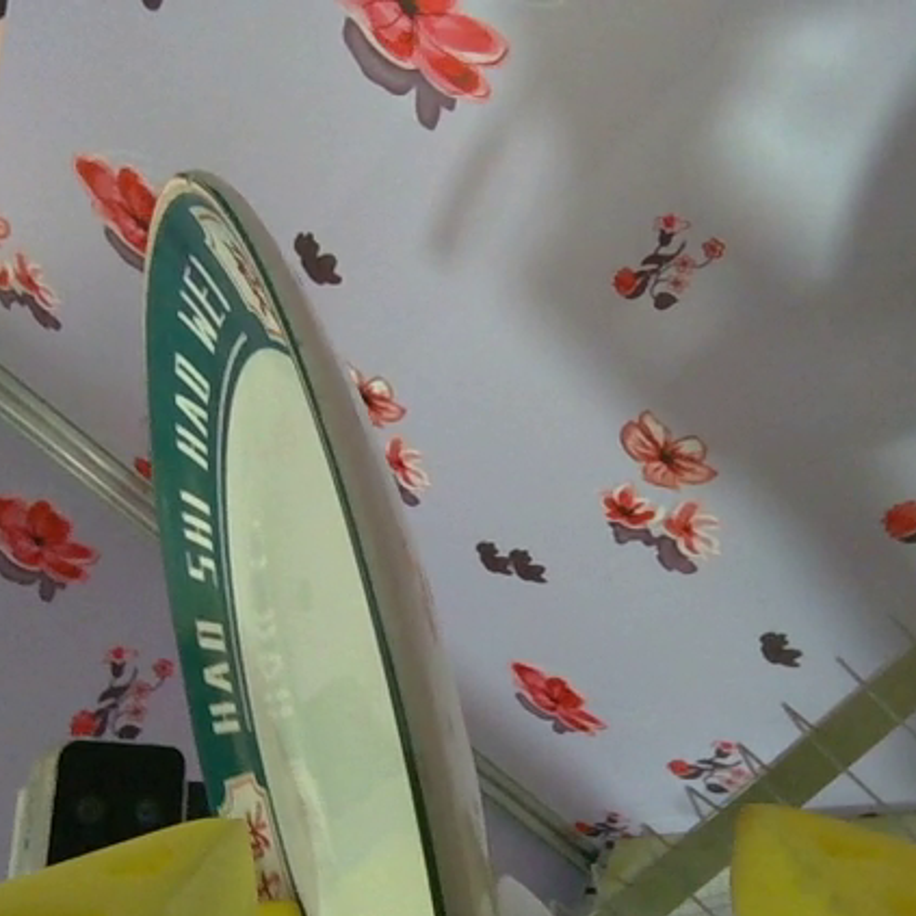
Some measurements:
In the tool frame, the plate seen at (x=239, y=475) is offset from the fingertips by 2.0in to the left, 0.3in up and 3.8in forward.
